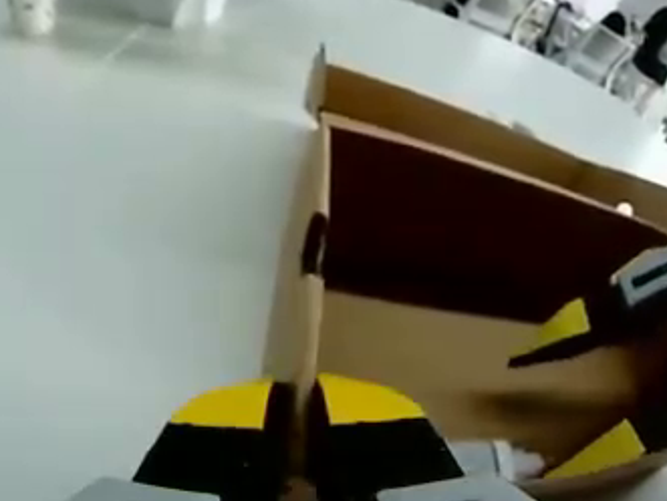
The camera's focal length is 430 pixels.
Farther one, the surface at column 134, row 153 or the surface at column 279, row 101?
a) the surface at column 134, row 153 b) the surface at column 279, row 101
b) the surface at column 279, row 101

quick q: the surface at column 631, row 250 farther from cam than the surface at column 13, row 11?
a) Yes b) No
b) No

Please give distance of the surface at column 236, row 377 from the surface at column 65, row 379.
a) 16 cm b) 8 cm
b) 8 cm

